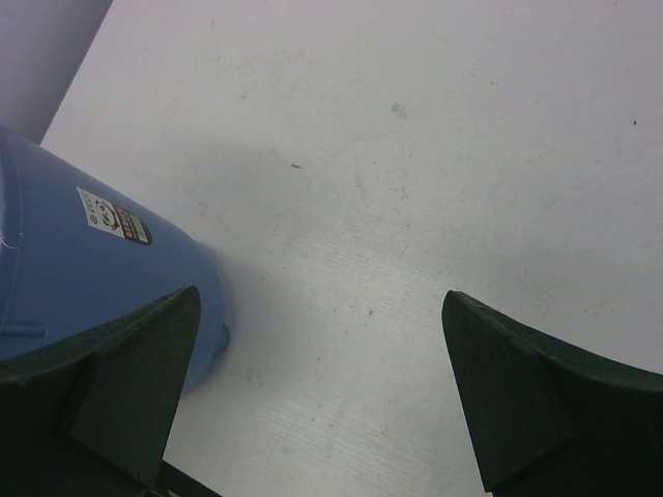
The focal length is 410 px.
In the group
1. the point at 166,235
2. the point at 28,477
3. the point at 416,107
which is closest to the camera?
the point at 28,477

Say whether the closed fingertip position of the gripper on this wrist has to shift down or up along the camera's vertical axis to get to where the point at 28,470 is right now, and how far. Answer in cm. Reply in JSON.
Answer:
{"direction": "down", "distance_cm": 1.9}

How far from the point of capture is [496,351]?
4.04 inches

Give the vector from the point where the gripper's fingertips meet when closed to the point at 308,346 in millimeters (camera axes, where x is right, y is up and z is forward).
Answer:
(-18, -81, 261)

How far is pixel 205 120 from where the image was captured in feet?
1.678

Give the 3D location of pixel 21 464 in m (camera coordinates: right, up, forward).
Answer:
(-0.050, -0.035, 0.065)

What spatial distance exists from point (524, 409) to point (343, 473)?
0.335 meters

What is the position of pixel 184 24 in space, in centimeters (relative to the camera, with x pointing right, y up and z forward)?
(-20.0, 30.9, 56.0)

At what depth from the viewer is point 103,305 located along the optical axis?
248 millimetres

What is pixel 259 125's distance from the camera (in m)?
0.489

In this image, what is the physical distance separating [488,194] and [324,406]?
261mm

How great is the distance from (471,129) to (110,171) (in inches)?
17.74

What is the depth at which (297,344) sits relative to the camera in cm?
41.4

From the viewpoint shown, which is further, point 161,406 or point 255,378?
point 255,378

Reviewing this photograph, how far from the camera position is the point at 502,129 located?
41.0 cm

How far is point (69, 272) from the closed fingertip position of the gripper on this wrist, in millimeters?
157

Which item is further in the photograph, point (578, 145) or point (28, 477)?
point (578, 145)

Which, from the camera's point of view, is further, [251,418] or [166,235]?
[251,418]

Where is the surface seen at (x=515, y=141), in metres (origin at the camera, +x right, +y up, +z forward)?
(0.186, 0.106, 0.405)

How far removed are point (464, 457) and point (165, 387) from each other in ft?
1.049

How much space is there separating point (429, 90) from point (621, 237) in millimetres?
236

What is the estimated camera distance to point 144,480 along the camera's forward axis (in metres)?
0.105

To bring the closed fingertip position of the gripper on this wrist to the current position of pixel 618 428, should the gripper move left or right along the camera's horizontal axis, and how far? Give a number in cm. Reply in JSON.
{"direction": "right", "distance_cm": 4.6}

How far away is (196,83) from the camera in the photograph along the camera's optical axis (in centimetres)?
53.0

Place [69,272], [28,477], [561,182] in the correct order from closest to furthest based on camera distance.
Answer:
[28,477] < [69,272] < [561,182]

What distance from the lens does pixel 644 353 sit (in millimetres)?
335

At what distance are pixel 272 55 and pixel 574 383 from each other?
52.4 cm
